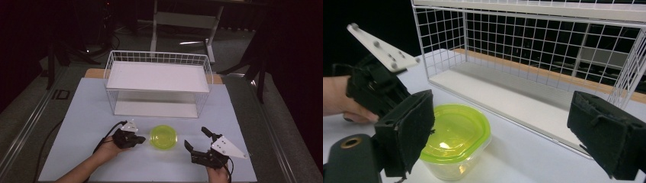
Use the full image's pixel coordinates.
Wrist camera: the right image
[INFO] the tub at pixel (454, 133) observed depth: 21.6 cm
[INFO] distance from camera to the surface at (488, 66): 52.1 cm
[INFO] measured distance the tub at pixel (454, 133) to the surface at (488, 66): 33.7 cm
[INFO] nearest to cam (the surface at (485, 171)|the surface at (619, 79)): the surface at (485, 171)
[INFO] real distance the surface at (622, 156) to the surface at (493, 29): 57.0 cm
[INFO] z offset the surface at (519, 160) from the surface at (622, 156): 18.3 cm
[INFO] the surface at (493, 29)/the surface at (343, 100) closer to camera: the surface at (343, 100)
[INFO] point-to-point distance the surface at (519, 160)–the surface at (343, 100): 27.0 cm
